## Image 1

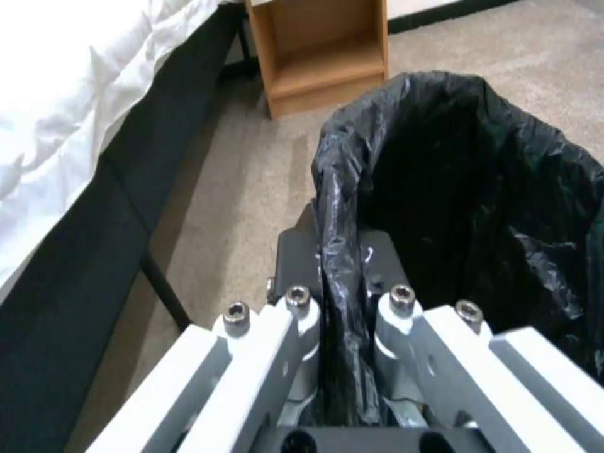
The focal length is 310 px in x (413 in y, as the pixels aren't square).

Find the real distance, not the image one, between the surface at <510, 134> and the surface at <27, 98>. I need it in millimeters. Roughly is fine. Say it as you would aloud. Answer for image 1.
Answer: Three hundred sixty-five millimetres.
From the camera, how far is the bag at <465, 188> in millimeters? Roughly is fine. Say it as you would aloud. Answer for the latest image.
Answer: One hundred ninety-nine millimetres.
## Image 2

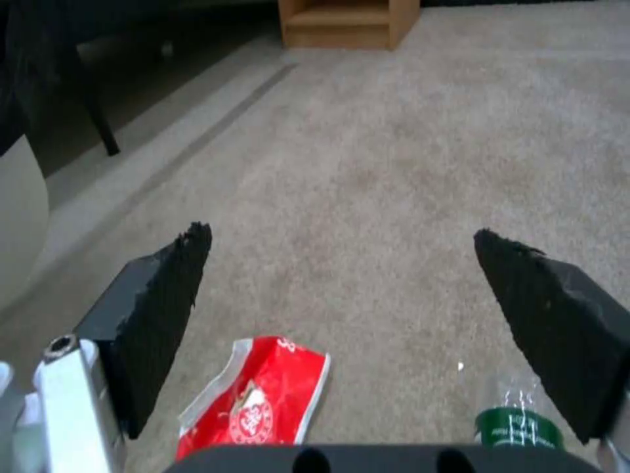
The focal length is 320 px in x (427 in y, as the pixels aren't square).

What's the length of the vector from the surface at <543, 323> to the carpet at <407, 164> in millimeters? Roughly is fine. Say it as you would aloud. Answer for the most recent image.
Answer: Five hundred one millimetres.
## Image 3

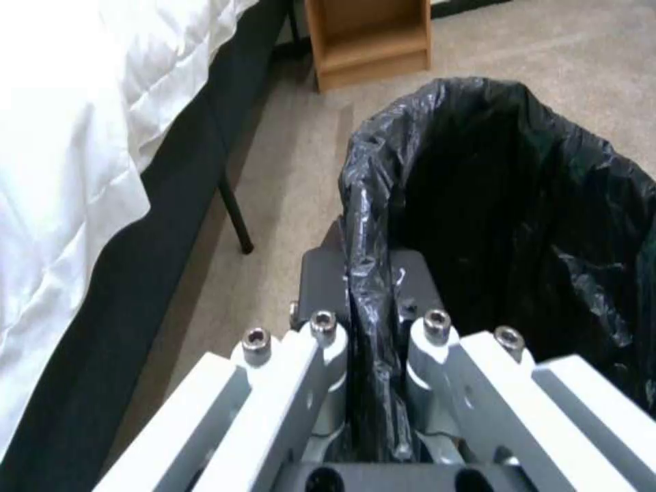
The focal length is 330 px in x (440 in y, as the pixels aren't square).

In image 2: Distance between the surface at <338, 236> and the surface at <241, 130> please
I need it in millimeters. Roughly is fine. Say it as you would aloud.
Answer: Three hundred ninety-six millimetres.
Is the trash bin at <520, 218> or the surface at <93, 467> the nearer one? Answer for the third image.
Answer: The trash bin at <520, 218>.
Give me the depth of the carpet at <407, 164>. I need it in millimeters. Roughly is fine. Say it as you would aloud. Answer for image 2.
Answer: Five hundred sixty-six millimetres.
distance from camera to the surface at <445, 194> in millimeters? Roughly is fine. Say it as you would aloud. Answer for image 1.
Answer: One hundred ninety-nine millimetres.
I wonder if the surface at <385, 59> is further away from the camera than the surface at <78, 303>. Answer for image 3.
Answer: Yes.
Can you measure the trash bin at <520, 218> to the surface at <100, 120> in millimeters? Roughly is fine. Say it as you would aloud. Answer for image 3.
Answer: Three hundred seventeen millimetres.
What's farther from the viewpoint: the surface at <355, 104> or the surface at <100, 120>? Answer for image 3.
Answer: The surface at <355, 104>.
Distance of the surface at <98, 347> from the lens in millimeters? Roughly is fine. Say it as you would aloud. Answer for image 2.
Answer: Seventy millimetres.
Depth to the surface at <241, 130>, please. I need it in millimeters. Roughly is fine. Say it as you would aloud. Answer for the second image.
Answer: Seven hundred fifty-three millimetres.
